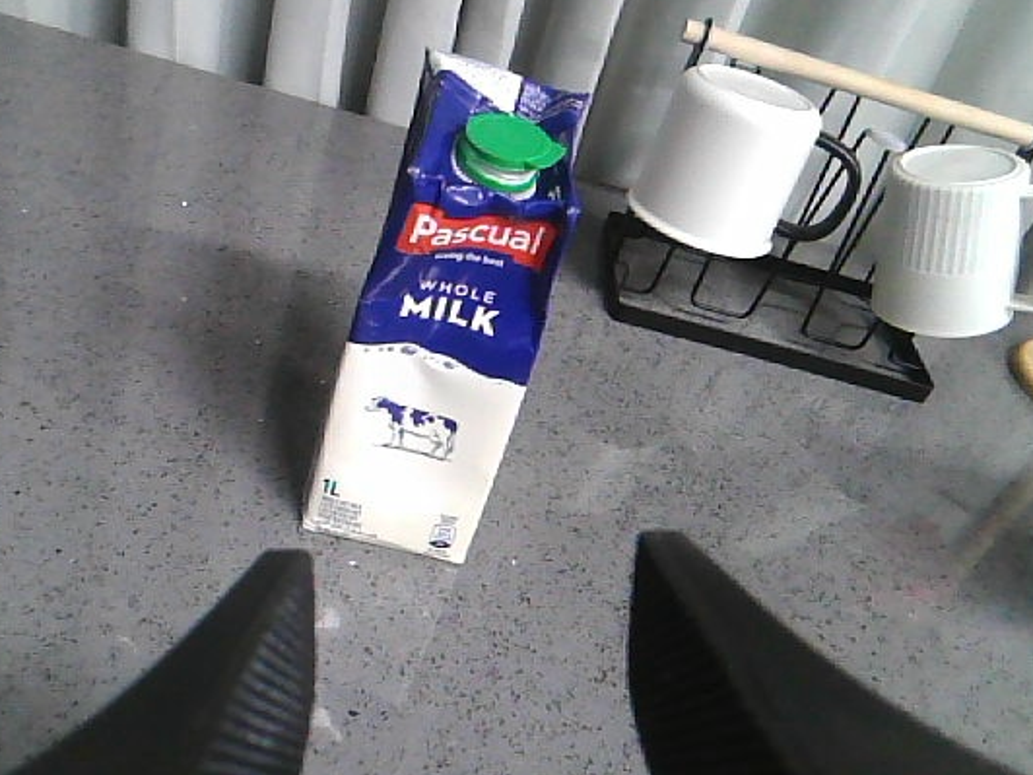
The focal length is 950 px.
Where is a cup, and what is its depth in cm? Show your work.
Position in the image: (950, 214)
Edges: (953, 337), (991, 148)
Size in the image = sqrt((991 - 953)^2 + (337 - 148)^2) = 193 px
True size ≈ 11.4 cm
Depth = focal length * true size / size in the image = 950 * 11.4 / 193 = 56.1 cm
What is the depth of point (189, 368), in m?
0.477
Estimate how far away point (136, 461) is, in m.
0.422
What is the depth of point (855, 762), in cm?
7.0
